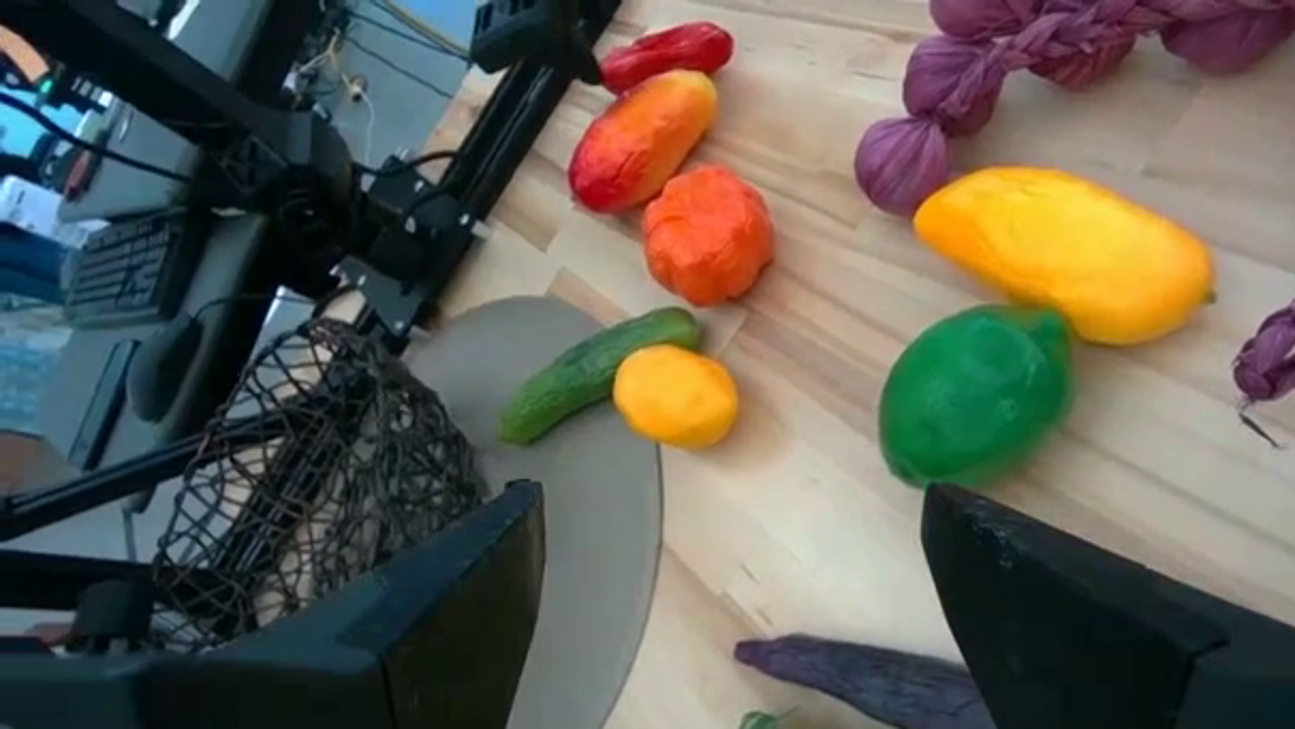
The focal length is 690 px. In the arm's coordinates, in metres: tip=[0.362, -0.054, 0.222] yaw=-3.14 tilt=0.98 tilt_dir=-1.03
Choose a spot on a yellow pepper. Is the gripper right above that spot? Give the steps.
Yellow pepper: at (1069, 255)
Where the gripper would land: (1050, 627)
Offset right in the image ≈ 0.043 m
Offset up in the image ≈ 0.131 m
Image right, in the arm's axes = (cos(yaw), sin(yaw)) = (cos(-3.14), sin(-3.14)) = (-1.000, -0.002)
Image up, in the arm's axes = (-sin(yaw), cos(yaw)) = (0.002, -1.000)
Move = offset right * image right + offset up * image up = 0.043 * (-1.000, -0.002) + 0.131 * (0.002, -1.000) = (-0.043, -0.131) m
Goal = tip + move = (0.362, -0.054) + (-0.043, -0.131) = (0.319, -0.185) m
Length of the move = sqrt((-0.043)^2 + (-0.131)^2) = 0.138 m
Lined up (within 0.02 m)? 0.138 >= 0.02, so no
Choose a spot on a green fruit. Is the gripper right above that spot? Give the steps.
Green fruit: at (973, 396)
Where the gripper would land: (1050, 627)
Offset right in the image ≈ 0.001 m
Offset up in the image ≈ 0.078 m
Image right, in the arm's axes = (cos(yaw), sin(yaw)) = (cos(-3.14), sin(-3.14)) = (-1.000, -0.002)
Image up, in the arm's axes = (-sin(yaw), cos(yaw)) = (0.002, -1.000)
Move = offset right * image right + offset up * image up = 0.001 * (-1.000, -0.002) + 0.078 * (0.002, -1.000) = (-0.001, -0.078) m
Goal = tip + move = (0.362, -0.054) + (-0.001, -0.078) = (0.361, -0.132) m
Length of the move = sqrt((-0.001)^2 + (-0.078)^2) = 0.078 m
Lined up (within 0.02 m)? 0.078 >= 0.02, so no
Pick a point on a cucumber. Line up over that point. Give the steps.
Cucumber: at (588, 370)
Where the gripper would land: (1050, 627)
Offset right in the image ≈ -0.221 m
Offset up in the image ≈ 0.160 m
Image right, in the arm's axes = (cos(yaw), sin(yaw)) = (cos(-3.14), sin(-3.14)) = (-1.000, -0.002)
Image up, in the arm's axes = (-sin(yaw), cos(yaw)) = (0.002, -1.000)
Move = offset right * image right + offset up * image up = -0.221 * (-1.000, -0.002) + 0.160 * (0.002, -1.000) = (0.221, -0.160) m
Goal = tip + move = (0.362, -0.054) + (0.221, -0.160) = (0.583, -0.214) m
Length of the move = sqrt(0.221^2 + (-0.160)^2) = 0.273 m
Lined up before moving (within 0.02 m)? 0.273 >= 0.02, so no
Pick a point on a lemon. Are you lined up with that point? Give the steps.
Lemon: at (674, 396)
Where the gripper would land: (1050, 627)
Offset right in the image ≈ -0.146 m
Offset up in the image ≈ 0.119 m
Image right, in the arm's axes = (cos(yaw), sin(yaw)) = (cos(-3.14), sin(-3.14)) = (-1.000, -0.002)
Image up, in the arm's axes = (-sin(yaw), cos(yaw)) = (0.002, -1.000)
Move = offset right * image right + offset up * image up = -0.146 * (-1.000, -0.002) + 0.119 * (0.002, -1.000) = (0.146, -0.119) m
Goal = tip + move = (0.362, -0.054) + (0.146, -0.119) = (0.508, -0.173) m
Length of the move = sqrt(0.146^2 + (-0.119)^2) = 0.188 m
Lined up (within 0.02 m)? 0.188 >= 0.02, so no
